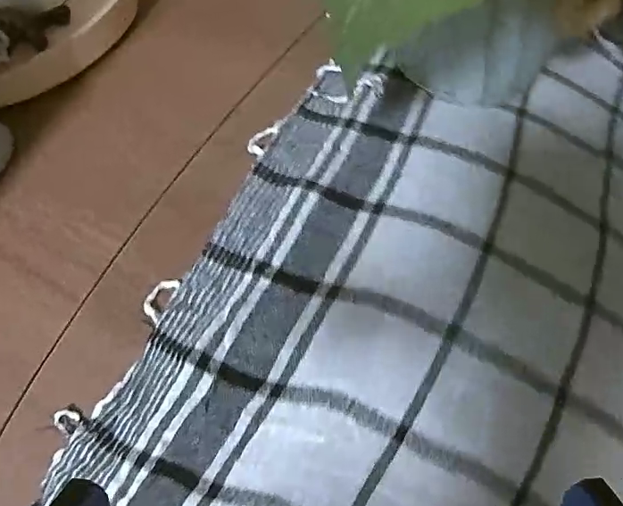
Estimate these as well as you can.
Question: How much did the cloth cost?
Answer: Can't tell from the photo.

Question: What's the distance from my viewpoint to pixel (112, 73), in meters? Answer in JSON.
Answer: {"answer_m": 0.366}

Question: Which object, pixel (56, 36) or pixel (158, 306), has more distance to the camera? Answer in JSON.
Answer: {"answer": "pixel (56, 36)"}

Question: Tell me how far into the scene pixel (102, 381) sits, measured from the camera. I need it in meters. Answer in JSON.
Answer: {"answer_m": 0.251}

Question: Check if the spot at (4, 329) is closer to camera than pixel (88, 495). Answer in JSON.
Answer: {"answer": false}

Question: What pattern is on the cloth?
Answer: The cloth has a checked pattern of dark lines on white, with a striped border.

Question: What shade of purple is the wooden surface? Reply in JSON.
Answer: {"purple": false, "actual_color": "reddish brown"}

